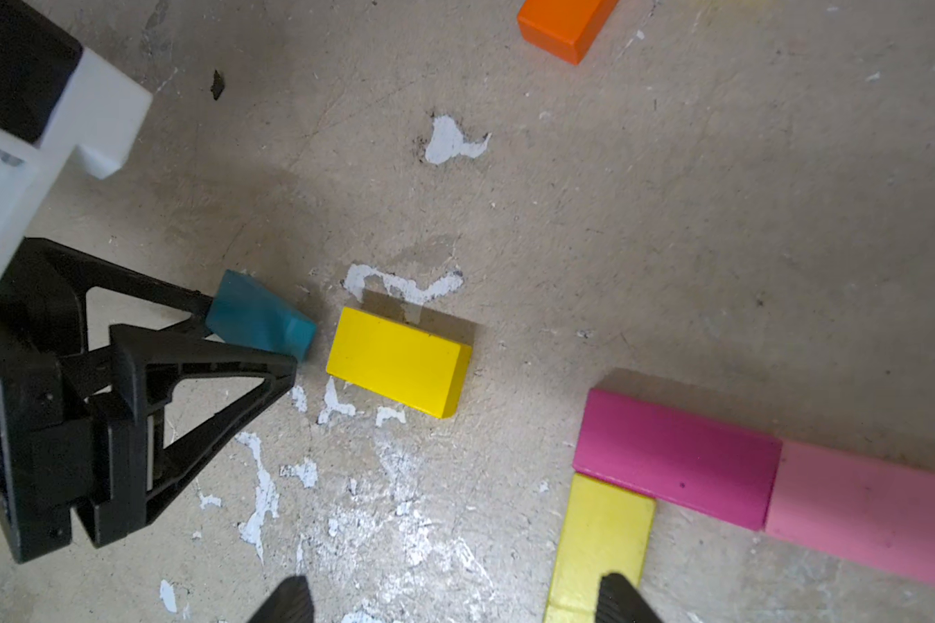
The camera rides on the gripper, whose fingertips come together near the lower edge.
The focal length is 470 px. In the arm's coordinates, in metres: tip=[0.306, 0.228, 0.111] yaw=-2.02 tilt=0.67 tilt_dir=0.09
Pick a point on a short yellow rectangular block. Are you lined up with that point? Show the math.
Short yellow rectangular block: at (606, 523)
Spot straight below the gripper: (544, 496)
Offset right in the picture ≈ 0.024 m
Offset up in the picture ≈ -0.004 m
Picture right, in the arm's axes = (cos(yaw), sin(yaw)) = (cos(-2.02), sin(-2.02)) = (-0.434, -0.901)
Picture up, in the arm's axes = (-sin(yaw), cos(yaw)) = (0.901, -0.434)
Move = offset right · picture right + offset up · picture up = 0.024 · (-0.434, -0.901) + (-0.004) · (0.901, -0.434) = (-0.014, -0.020) m
New position = tip + move = (0.306, 0.228) + (-0.014, -0.020) = (0.292, 0.208) m
Length of the move = √((-0.014)² + (-0.020)²) = 0.024 m
Lined up (within 0.02 m)? 0.024 ≥ 0.02, so no
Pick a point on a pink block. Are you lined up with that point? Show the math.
Pink block: at (934, 529)
Spot straight below the gripper: (544, 496)
Offset right in the picture ≈ 0.113 m
Offset up in the picture ≈ 0.005 m (measured in the arm's xy plane; from this camera angle, the point appears below the landing spot)
Picture right, in the arm's axes = (cos(yaw), sin(yaw)) = (cos(-2.02), sin(-2.02)) = (-0.434, -0.901)
Picture up, in the arm's axes = (-sin(yaw), cos(yaw)) = (0.901, -0.434)
Move = offset right · picture right + offset up · picture up = 0.113 · (-0.434, -0.901) + 0.005 · (0.901, -0.434) = (-0.045, -0.104) m
New position = tip + move = (0.306, 0.228) + (-0.045, -0.104) = (0.261, 0.124) m
Length of the move = √((-0.045)² + (-0.104)²) = 0.113 m
Lined up (within 0.02 m)? 0.113 ≥ 0.02, so no
